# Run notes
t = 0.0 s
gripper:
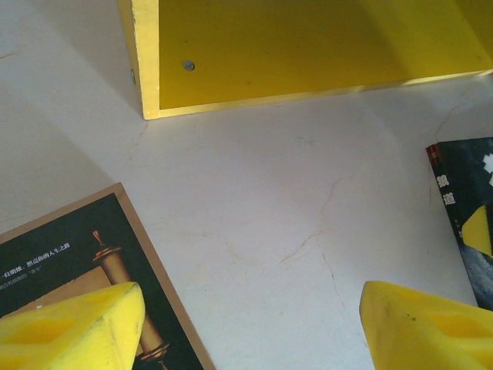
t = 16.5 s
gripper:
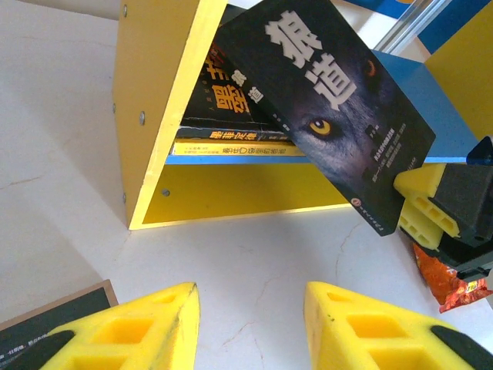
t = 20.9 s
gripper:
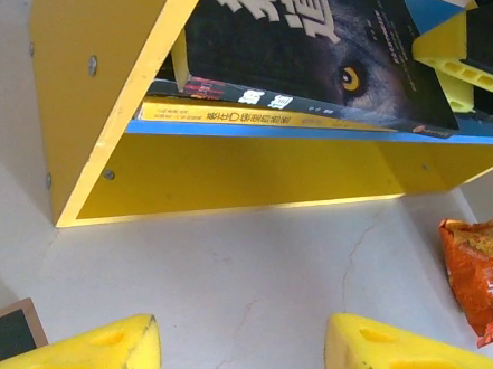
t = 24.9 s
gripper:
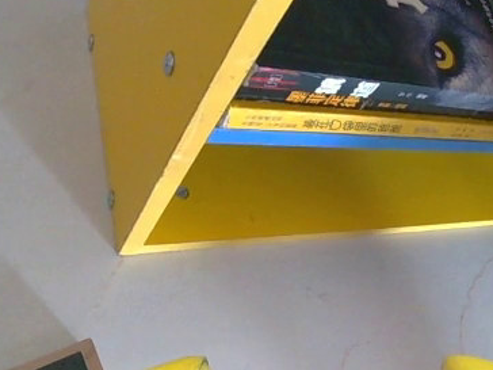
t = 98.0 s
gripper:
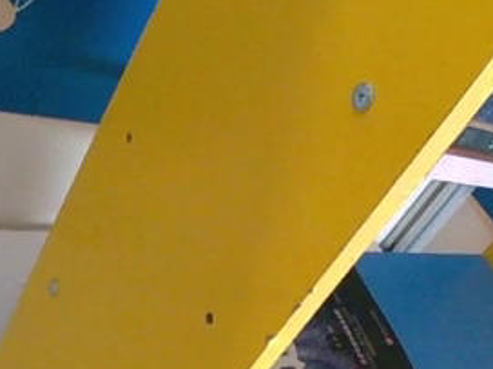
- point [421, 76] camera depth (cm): 24.3
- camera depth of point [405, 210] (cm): 99.4
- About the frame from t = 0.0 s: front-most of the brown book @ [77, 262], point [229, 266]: brown book @ [77, 262]
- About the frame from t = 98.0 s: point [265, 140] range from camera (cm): 31.0
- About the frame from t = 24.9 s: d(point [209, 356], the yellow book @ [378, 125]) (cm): 17.5
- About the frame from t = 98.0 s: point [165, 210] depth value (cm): 37.4
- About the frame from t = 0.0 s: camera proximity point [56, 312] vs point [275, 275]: point [56, 312]
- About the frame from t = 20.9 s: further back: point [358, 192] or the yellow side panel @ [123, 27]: point [358, 192]
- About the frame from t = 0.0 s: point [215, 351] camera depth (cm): 20.4
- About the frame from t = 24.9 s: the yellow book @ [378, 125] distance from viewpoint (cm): 25.8
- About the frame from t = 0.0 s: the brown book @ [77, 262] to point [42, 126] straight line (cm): 10.4
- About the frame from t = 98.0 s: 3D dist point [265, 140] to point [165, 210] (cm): 8.6
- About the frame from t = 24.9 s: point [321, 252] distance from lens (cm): 39.6
